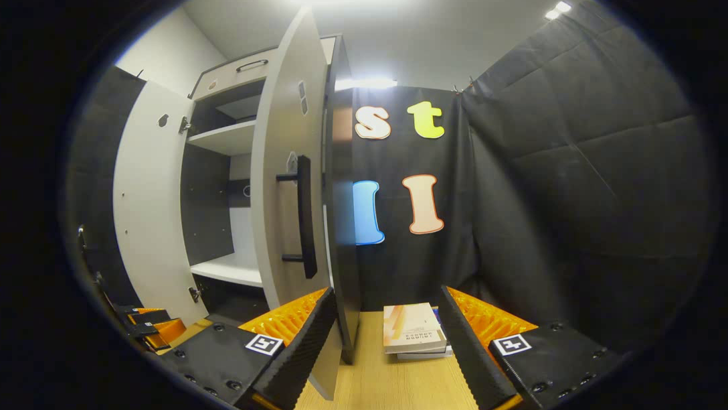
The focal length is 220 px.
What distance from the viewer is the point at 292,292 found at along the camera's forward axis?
23.8 centimetres

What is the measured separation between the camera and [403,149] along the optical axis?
1.02m

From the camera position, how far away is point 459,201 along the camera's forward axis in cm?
97.9

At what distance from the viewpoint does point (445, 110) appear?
1.06m

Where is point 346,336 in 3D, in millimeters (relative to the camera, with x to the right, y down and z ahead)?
(-54, 382, 448)

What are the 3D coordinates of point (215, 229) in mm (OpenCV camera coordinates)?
(-595, 113, 694)

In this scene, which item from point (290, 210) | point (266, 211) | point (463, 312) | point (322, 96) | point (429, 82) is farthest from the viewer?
point (429, 82)

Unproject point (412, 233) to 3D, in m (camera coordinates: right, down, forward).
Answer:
(0.224, 0.151, 0.959)

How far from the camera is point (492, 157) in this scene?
0.83m

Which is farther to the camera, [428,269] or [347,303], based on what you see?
[428,269]

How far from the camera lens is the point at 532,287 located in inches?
21.95

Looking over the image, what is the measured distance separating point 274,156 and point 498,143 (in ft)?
3.08

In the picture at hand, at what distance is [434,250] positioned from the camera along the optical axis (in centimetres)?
95.2

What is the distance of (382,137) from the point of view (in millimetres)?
1015

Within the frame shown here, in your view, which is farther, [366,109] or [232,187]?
[366,109]

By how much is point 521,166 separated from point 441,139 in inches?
19.12

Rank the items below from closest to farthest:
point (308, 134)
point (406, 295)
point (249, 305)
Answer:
point (308, 134), point (249, 305), point (406, 295)

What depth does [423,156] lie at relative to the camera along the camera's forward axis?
101.7 centimetres

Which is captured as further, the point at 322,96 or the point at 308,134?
the point at 322,96

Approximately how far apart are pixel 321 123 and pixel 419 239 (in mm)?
740

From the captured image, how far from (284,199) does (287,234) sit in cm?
4.8

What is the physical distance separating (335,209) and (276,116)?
0.932ft

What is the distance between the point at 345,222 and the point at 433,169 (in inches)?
25.03
